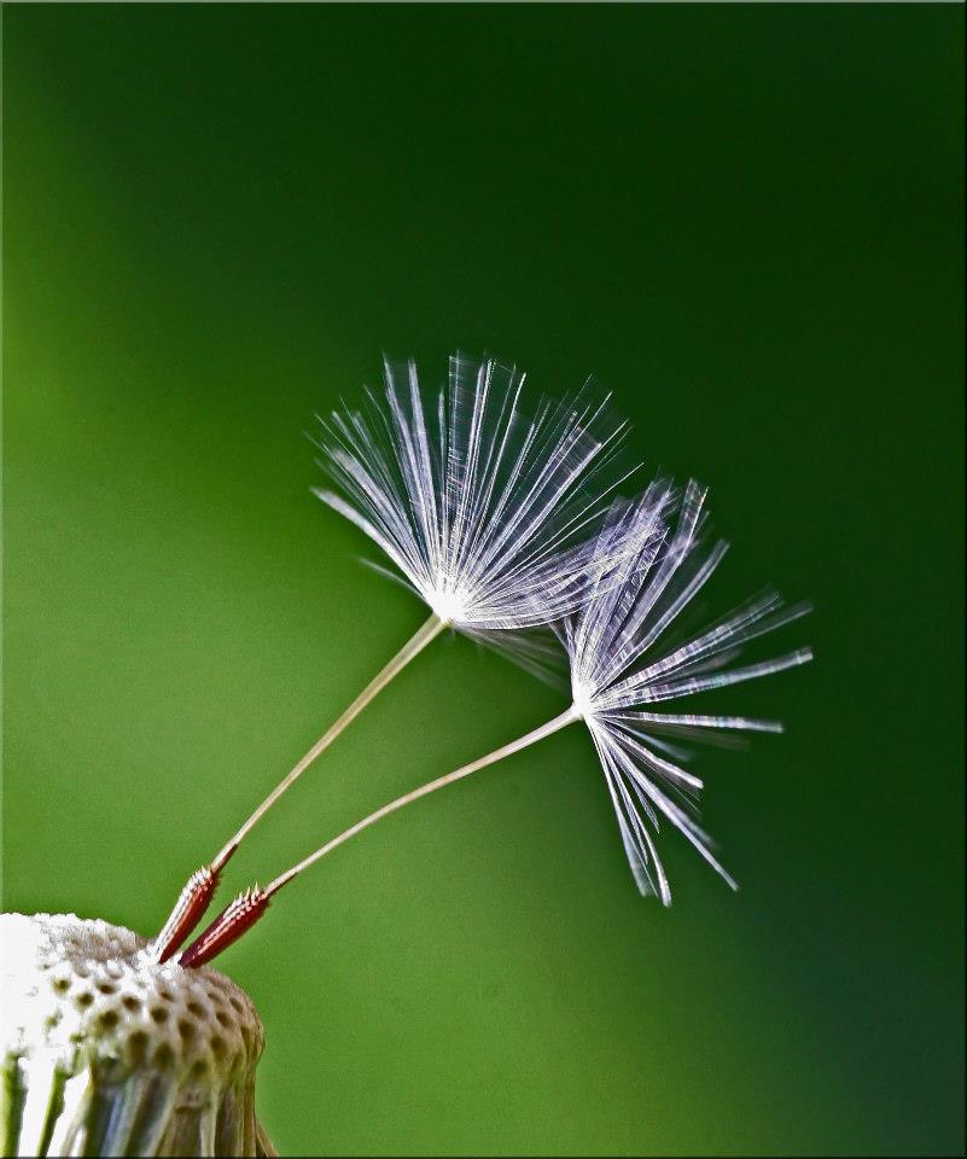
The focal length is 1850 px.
> Which would the camera see as farther away: point (465, 871) or the reddish brown seed body at (186, 912)?
point (465, 871)
> what is distance of the dandelion seed at (621, 687) to the camera
5.0 cm
> how far away is point (248, 232) from the camera in this shot
6.6 cm
> How far off is point (482, 284) from whoever took this picture?
7.0 cm
> What's the distance to point (112, 348) from the camera position?
6.3 cm
